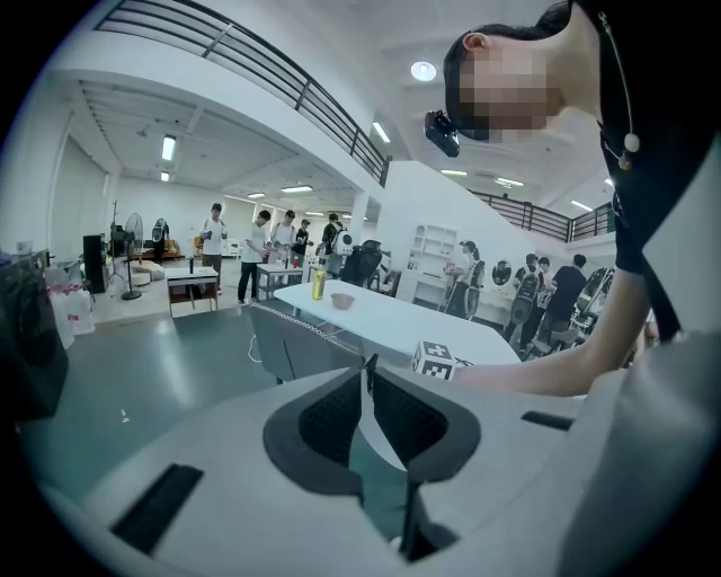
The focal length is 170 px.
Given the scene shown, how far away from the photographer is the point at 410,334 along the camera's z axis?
0.66m

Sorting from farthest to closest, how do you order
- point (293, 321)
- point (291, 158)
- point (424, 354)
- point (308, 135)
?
point (291, 158)
point (308, 135)
point (293, 321)
point (424, 354)

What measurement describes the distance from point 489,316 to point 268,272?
168.79 inches

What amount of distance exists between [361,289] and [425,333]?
591 mm

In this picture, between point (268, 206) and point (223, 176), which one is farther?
point (268, 206)

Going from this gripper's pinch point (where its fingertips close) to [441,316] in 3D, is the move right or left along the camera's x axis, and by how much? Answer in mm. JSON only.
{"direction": "right", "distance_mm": 461}

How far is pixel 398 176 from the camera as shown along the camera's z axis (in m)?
3.83

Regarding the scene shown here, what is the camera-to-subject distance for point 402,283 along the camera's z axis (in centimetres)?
362.5

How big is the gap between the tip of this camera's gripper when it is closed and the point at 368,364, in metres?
0.54

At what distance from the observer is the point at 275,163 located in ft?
9.33

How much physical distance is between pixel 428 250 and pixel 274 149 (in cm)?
365.0

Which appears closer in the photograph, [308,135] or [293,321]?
[293,321]

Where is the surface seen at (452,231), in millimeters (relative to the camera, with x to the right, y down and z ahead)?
(1985, -1165, 3383)

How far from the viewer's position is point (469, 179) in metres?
5.97

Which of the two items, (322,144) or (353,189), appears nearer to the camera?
(322,144)

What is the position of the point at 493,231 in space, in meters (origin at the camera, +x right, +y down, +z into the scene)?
(2.877, -1.156, 3.067)

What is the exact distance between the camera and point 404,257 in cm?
383.3

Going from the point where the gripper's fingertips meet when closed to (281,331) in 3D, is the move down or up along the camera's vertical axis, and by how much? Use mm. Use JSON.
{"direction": "down", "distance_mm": 88}

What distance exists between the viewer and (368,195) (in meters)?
3.57

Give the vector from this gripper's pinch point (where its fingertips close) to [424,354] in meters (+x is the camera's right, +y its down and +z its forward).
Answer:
(0.101, 0.069, 0.165)

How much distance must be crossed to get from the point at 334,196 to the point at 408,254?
2.79 meters

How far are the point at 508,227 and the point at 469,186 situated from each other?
4561mm

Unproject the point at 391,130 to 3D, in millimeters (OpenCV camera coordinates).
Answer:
(885, -4591, 3977)

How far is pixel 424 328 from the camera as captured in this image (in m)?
0.74

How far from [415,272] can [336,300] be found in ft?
10.30

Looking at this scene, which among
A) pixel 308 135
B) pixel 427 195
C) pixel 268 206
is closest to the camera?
pixel 308 135

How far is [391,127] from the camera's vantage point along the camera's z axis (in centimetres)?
387.6
